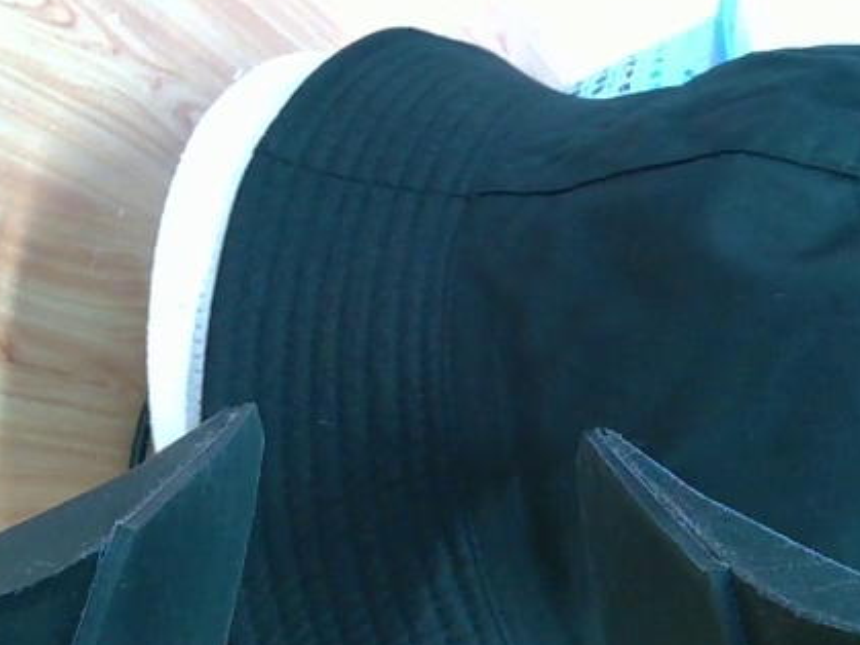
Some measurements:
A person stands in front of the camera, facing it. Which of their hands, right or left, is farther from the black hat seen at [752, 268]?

right

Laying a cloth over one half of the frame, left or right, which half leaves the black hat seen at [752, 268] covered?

right

